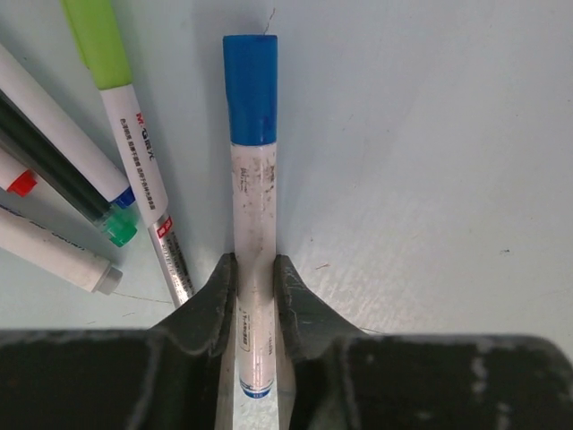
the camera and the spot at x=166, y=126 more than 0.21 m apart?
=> No
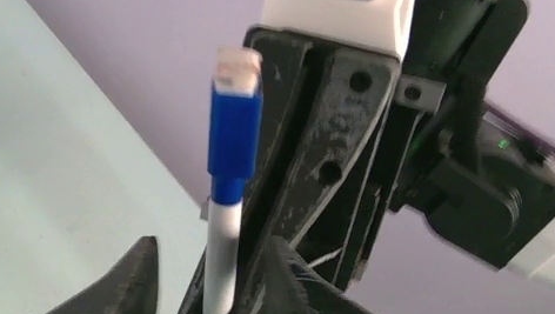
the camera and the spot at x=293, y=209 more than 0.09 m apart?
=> Yes
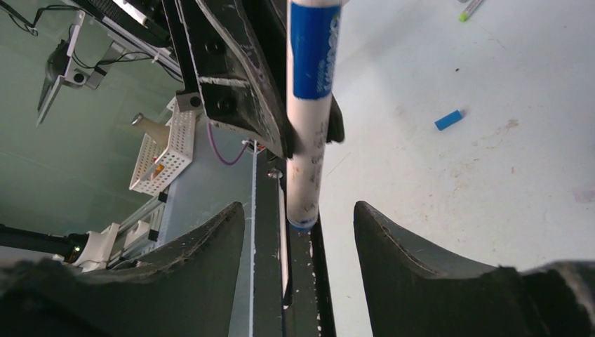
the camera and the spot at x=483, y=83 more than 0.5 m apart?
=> No
